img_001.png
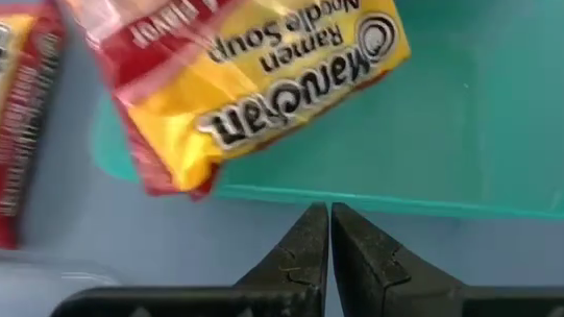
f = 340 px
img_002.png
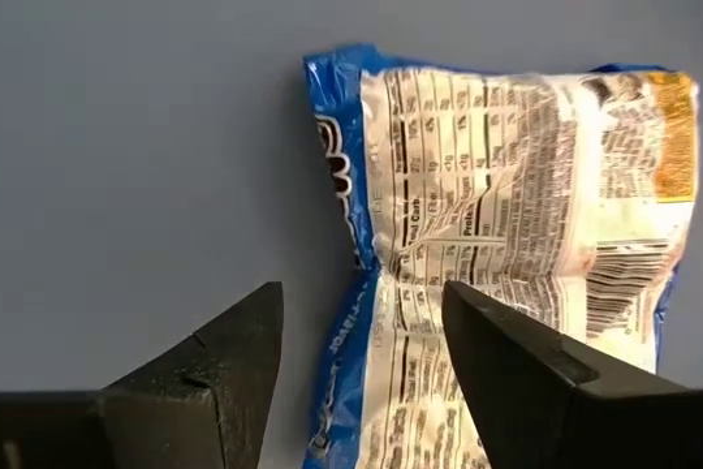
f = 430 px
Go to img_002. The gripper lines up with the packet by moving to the right.
